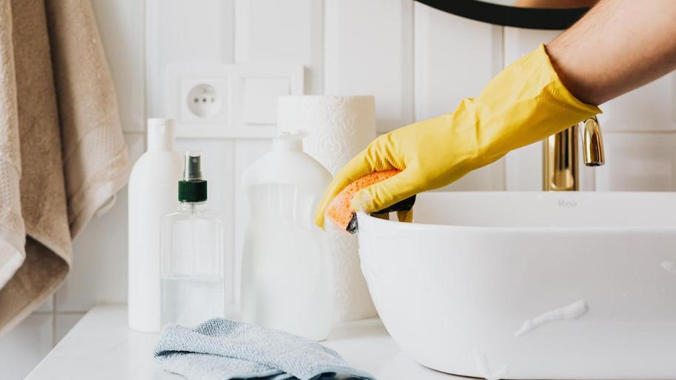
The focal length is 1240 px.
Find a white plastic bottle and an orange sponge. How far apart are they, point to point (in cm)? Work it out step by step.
White plastic bottle: at (146, 222), depth ~ 126.6 cm
Orange sponge: at (346, 194), depth ~ 115.9 cm
Difference in the image plane ~ 19.6 cm
Depth difference = 126.6 - 115.9 = 10.7 cm
Straight-line distance = sqrt(difference in the image plane**2 + depth difference**2) = sqrt(19.6**2 + 10.7**2) = 22.3 cm
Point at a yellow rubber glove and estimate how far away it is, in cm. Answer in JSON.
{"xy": [464, 136], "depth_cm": 113.1}
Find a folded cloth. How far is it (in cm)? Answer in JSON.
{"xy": [245, 358], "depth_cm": 106.2}
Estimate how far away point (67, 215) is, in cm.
141.0
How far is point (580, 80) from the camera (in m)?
1.087
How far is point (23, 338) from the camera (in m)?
1.475
